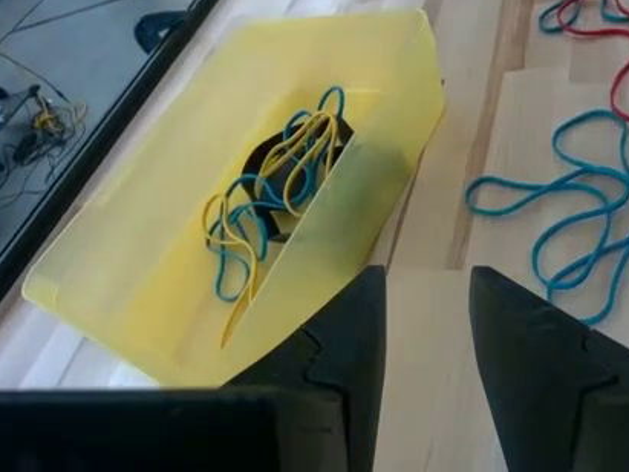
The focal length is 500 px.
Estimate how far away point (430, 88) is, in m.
0.324
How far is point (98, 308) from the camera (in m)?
0.339
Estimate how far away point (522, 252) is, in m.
0.257
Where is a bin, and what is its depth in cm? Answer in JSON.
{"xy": [349, 74], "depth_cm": 39.3}
